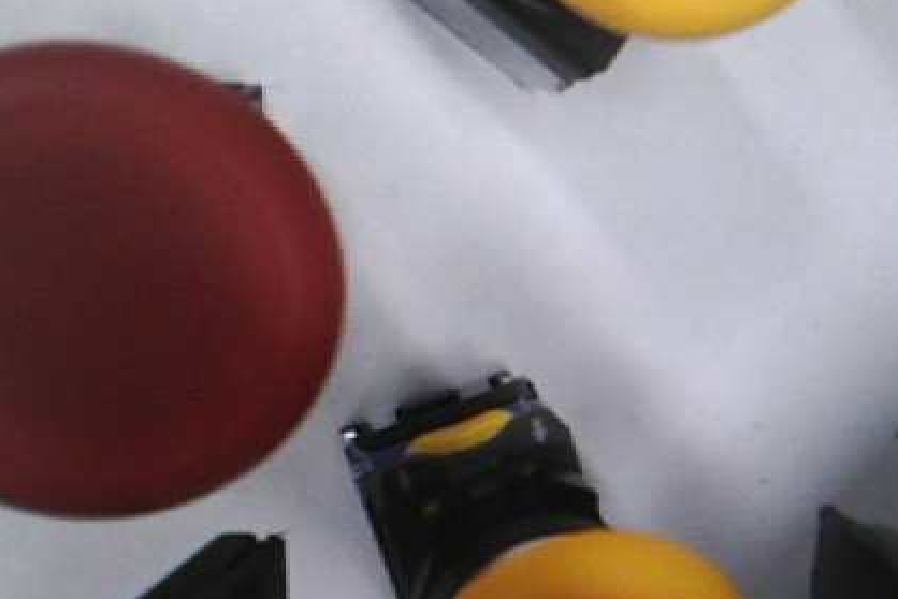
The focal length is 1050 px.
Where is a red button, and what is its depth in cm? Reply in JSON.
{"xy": [102, 263], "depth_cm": 8.2}
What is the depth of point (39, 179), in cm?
8.0
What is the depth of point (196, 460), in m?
0.087
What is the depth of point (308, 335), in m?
0.088
